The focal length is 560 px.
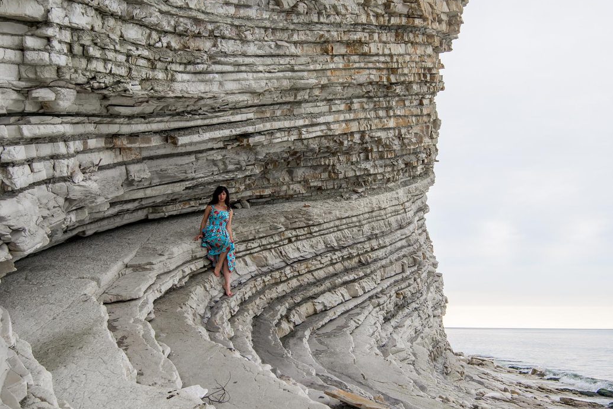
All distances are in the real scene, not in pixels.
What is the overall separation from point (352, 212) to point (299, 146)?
181cm

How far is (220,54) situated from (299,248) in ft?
11.5

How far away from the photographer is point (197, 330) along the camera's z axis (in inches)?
244

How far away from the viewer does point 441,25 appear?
11.1m

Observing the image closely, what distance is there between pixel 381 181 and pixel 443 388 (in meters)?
4.42

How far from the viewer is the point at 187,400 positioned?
168 inches

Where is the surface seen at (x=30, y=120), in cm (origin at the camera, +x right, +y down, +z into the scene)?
(-248, -76, 526)

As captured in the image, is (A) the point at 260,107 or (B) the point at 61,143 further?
(A) the point at 260,107

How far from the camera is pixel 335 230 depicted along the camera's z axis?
400 inches

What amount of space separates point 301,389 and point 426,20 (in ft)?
24.4

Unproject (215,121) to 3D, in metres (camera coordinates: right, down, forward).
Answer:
(-1.29, -1.20, 8.13)

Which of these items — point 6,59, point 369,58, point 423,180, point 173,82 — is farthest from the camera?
point 423,180

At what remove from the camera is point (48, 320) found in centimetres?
541

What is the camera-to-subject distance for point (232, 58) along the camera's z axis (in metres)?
7.63

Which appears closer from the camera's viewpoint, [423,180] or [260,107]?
[260,107]

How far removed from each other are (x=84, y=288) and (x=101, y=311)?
679mm

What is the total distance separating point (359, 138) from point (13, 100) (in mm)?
6547

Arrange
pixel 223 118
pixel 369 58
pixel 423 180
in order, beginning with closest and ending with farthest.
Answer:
1. pixel 223 118
2. pixel 369 58
3. pixel 423 180

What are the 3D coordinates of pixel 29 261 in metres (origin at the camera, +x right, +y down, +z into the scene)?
(-3.34, 0.68, 7.13)

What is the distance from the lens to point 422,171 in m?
13.6

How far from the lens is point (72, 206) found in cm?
621

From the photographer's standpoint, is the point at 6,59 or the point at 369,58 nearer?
the point at 6,59

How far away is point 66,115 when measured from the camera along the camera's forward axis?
5854 millimetres
